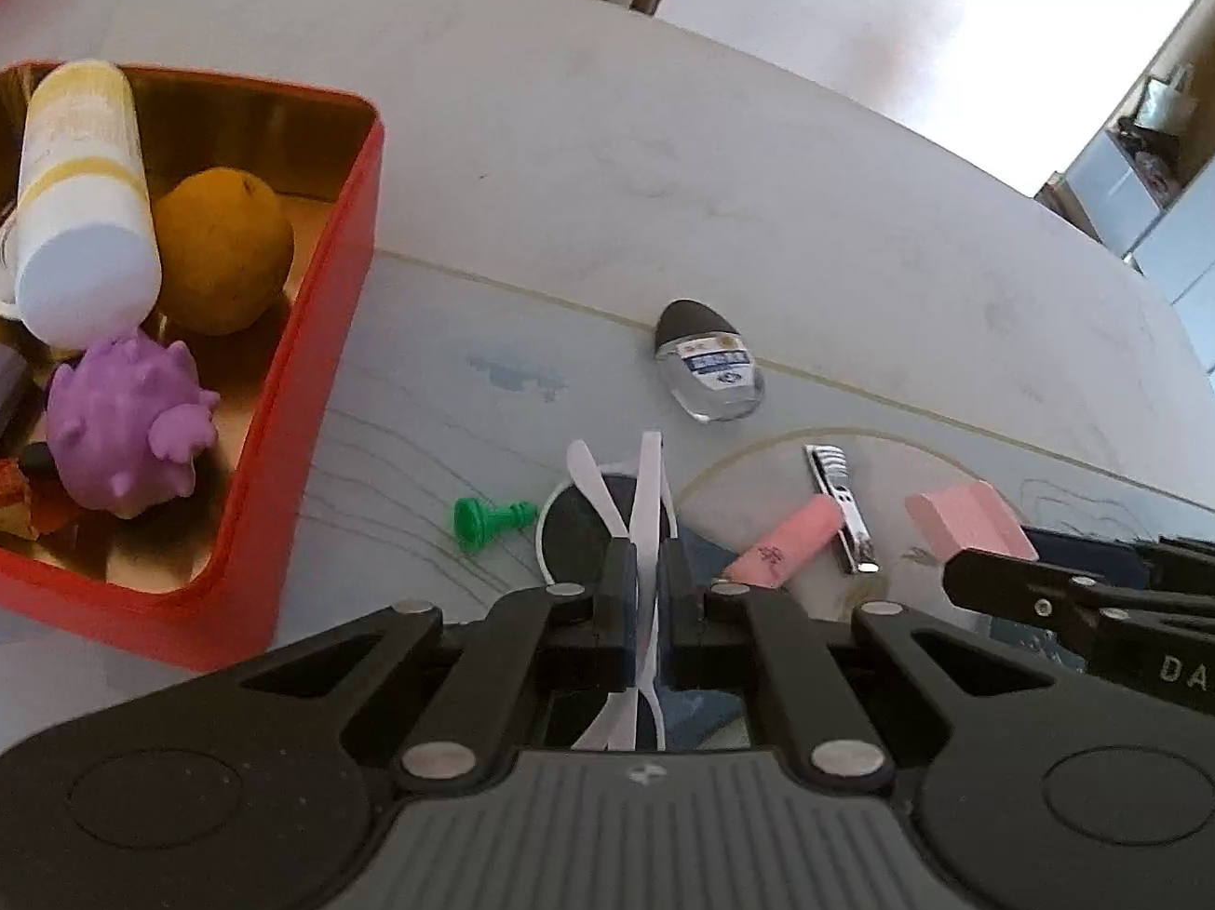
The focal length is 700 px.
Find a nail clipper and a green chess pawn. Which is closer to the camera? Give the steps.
Nail clipper: at (852, 531), depth ~ 25.2 cm
Green chess pawn: at (482, 518), depth ~ 20.7 cm
Comparison: 20.7 < 25.2
Closer to the camera: green chess pawn
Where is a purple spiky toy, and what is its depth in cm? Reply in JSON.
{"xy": [130, 430], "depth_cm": 13.6}
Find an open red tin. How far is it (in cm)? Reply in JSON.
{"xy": [315, 289], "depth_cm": 16.8}
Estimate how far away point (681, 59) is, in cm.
43.3
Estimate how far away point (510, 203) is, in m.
0.299
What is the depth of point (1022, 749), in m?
0.054
